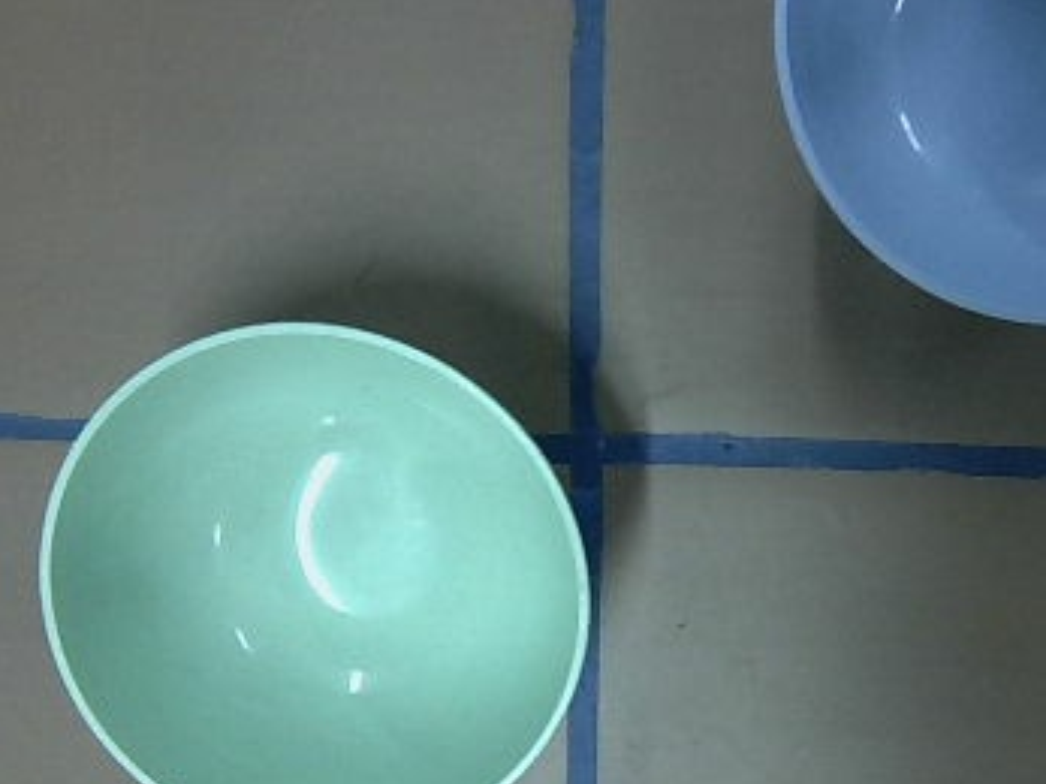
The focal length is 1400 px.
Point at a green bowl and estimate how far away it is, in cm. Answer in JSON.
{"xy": [318, 586], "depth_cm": 44.7}
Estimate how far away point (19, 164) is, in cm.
42.9
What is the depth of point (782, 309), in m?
0.437
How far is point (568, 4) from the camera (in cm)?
41.9
